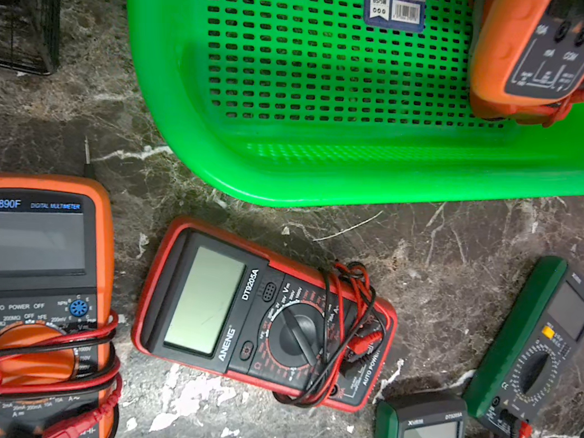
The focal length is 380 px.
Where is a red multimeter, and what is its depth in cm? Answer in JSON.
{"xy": [241, 313], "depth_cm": 24.7}
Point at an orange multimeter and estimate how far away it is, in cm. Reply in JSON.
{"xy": [28, 376], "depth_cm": 19.8}
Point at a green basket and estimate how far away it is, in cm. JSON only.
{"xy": [308, 107], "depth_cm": 26.9}
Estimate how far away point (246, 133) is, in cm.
25.0
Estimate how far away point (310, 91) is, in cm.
26.1
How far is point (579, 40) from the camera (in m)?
0.213
